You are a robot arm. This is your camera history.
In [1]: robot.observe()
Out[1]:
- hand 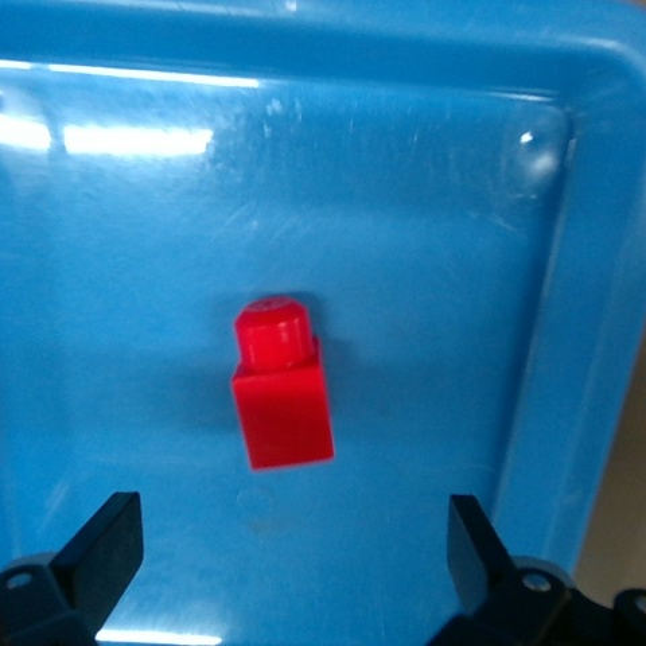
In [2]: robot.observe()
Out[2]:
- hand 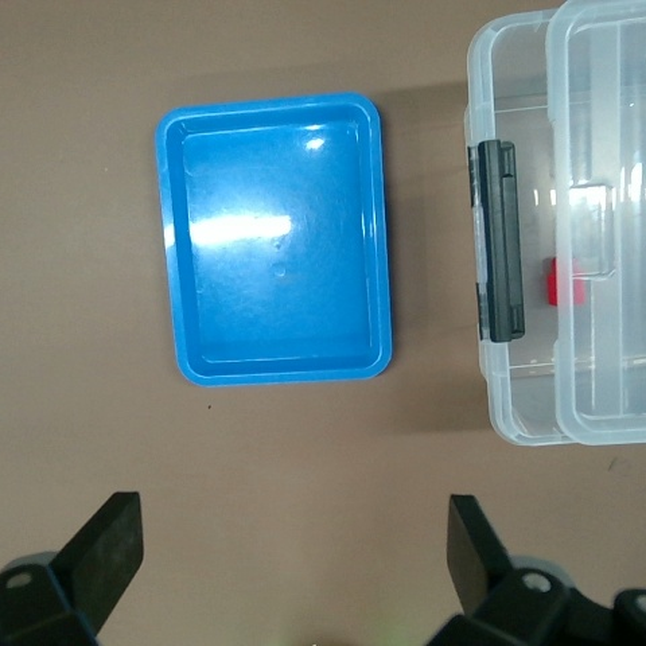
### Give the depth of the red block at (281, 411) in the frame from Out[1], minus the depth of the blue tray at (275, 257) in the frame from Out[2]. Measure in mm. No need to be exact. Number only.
-462

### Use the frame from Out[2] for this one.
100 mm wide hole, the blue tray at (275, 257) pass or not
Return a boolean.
false

